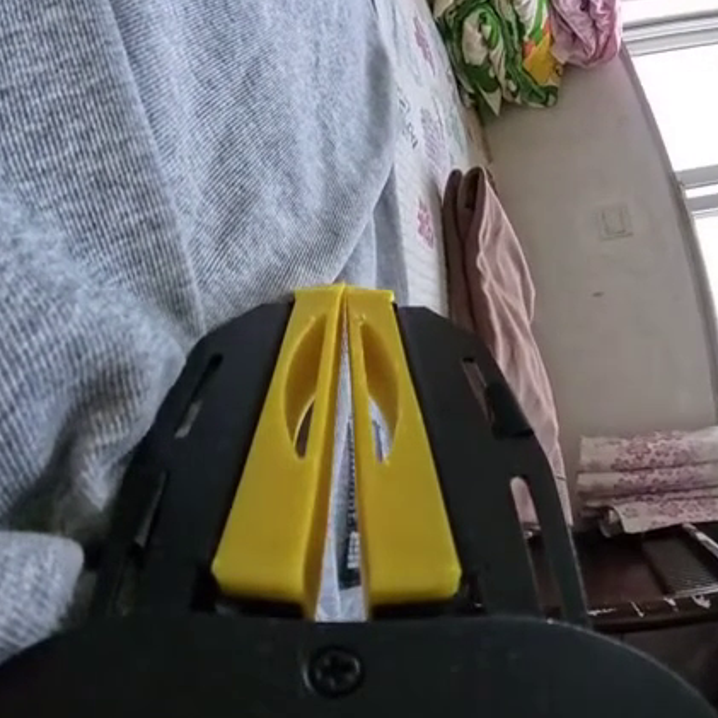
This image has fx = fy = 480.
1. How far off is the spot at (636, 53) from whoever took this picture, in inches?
About 59.9 inches from the camera.
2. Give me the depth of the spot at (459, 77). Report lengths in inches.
It's about 48.1 inches away.
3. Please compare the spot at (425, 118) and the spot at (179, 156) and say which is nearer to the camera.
Should be the spot at (179, 156).
